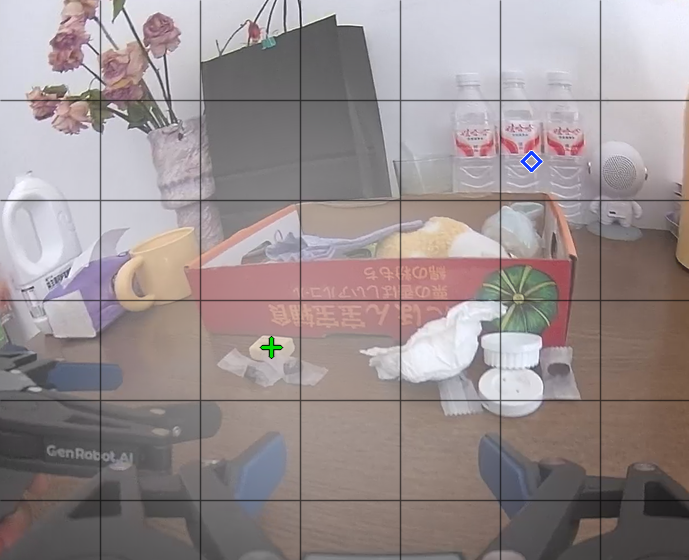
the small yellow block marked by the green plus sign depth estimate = 32 cm
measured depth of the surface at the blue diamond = 51 cm
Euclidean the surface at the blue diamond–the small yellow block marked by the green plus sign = 42 cm
